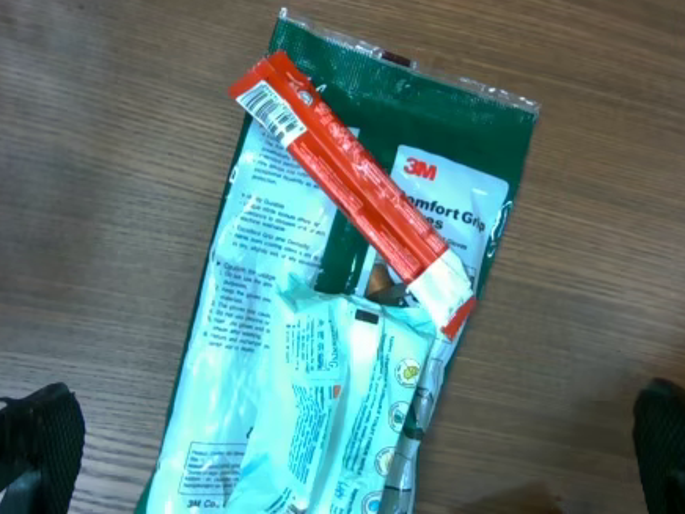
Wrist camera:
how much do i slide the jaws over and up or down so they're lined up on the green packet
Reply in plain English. You point straight at the green packet after moving 3.7 centimeters to the right and 0.5 centimeters up.
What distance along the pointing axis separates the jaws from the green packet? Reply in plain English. The approach depth from the fingertips to the green packet is about 18.3 centimeters.
